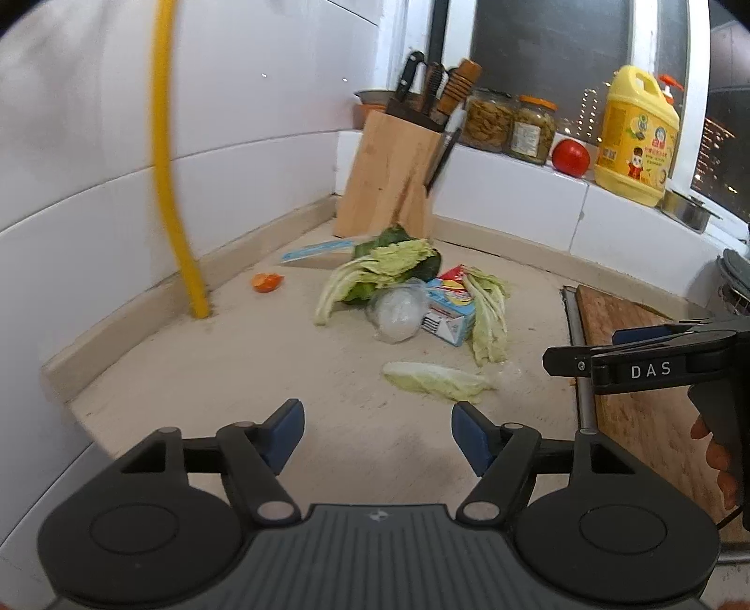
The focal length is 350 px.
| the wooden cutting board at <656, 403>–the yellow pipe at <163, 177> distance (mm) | 542 |
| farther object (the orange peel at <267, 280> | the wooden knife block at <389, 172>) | wooden knife block |
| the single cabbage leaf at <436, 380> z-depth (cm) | 29 |
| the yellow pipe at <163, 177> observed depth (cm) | 27 |
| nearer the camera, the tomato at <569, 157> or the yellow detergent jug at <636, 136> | yellow detergent jug |
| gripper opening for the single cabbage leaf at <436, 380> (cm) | 3 |
